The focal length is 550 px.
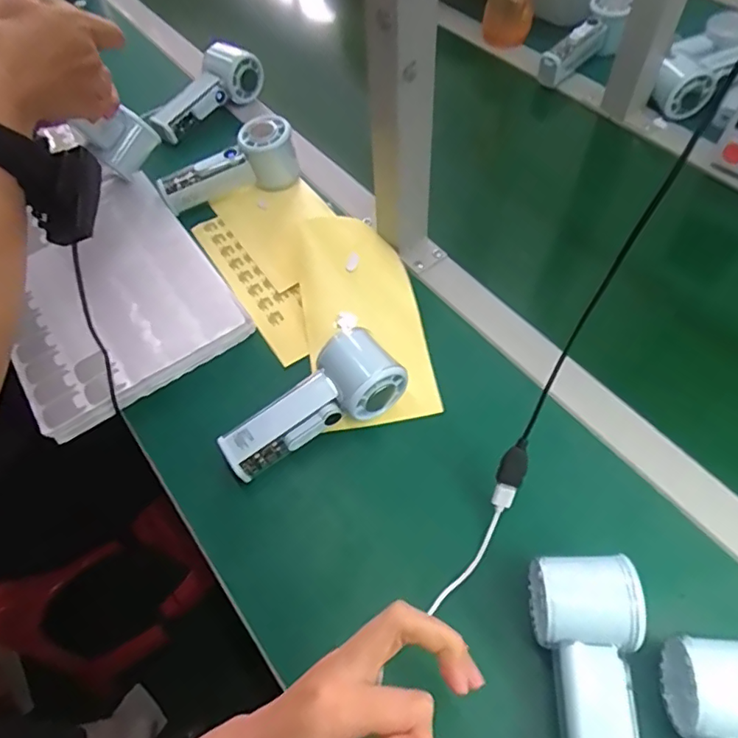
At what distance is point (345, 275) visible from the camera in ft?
1.721

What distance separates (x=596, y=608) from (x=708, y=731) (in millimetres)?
79

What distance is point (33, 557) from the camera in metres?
0.621

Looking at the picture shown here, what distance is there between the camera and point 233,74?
688 millimetres

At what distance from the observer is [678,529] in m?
0.407

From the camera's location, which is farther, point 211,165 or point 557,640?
point 211,165

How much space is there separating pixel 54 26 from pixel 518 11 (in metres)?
0.614

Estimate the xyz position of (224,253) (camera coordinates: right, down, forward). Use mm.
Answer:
(-152, -121, 581)

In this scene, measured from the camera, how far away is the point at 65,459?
1.818ft

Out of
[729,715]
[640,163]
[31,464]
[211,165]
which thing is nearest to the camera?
[729,715]

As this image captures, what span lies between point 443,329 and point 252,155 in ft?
0.967

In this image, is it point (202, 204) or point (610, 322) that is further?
point (610, 322)

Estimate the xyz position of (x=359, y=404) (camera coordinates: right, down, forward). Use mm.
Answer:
(-7, 28, 432)

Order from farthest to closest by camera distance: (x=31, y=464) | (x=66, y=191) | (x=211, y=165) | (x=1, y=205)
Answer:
(x=211, y=165), (x=31, y=464), (x=66, y=191), (x=1, y=205)

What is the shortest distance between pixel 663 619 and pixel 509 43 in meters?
0.743

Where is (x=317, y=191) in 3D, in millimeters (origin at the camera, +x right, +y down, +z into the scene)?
(-56, -194, 605)

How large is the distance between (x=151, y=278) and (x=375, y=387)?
264mm

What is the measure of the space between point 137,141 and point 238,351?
27.7 cm

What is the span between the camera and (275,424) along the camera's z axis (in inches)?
17.02

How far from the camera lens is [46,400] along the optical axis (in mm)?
479

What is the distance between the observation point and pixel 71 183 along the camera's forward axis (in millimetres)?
378

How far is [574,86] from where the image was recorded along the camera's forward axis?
0.712 m

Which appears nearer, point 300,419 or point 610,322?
point 300,419
